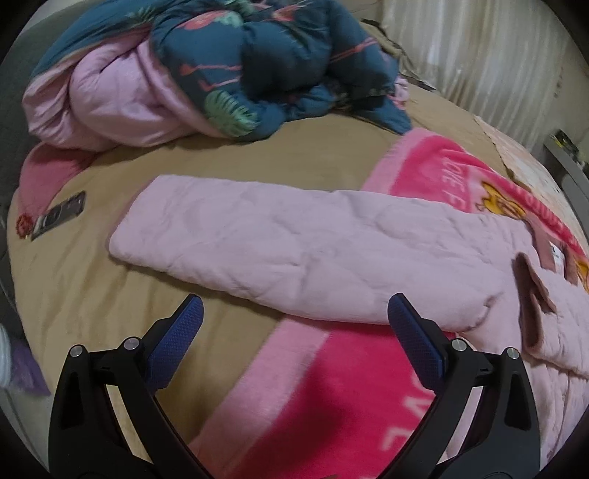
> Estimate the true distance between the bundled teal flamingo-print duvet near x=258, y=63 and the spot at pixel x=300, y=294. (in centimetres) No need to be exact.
about 44 cm
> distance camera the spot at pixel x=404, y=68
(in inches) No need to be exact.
about 67 in
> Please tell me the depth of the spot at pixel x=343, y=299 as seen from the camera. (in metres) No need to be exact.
about 0.18 m
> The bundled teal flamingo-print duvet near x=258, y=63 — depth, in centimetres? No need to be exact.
about 36 cm
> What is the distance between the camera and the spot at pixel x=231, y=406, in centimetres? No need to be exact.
about 14 cm
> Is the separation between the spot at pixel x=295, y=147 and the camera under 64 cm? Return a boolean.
true
